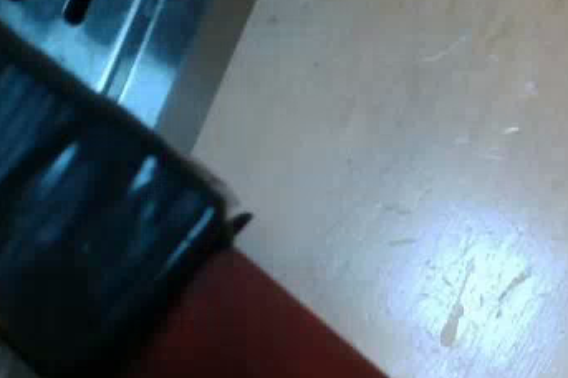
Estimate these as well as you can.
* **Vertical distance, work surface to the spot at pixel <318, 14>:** 0 cm
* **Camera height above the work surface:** 30 cm
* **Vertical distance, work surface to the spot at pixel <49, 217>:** 19 cm
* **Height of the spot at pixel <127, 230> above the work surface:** 19 cm
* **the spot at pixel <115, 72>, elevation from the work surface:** 6 cm
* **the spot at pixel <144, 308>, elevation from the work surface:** 19 cm
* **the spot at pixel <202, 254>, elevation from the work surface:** 19 cm
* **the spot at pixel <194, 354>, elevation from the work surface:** 19 cm
